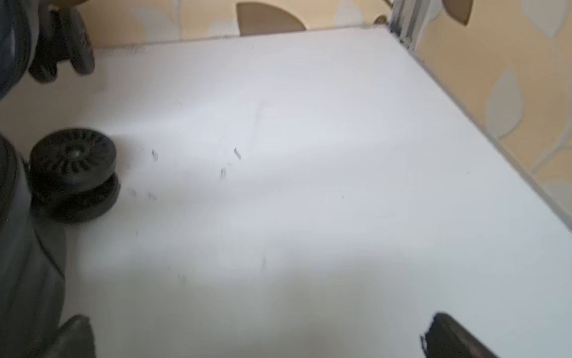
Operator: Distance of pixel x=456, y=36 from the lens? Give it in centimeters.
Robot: 40.7 cm
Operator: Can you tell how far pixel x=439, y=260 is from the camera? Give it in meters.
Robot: 0.246 m
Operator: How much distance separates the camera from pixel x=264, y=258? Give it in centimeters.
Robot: 23.1 cm
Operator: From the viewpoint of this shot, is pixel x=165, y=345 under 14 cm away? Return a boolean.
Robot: False
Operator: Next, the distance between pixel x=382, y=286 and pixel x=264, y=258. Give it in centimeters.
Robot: 7.7 cm
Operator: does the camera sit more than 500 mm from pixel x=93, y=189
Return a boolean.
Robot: False
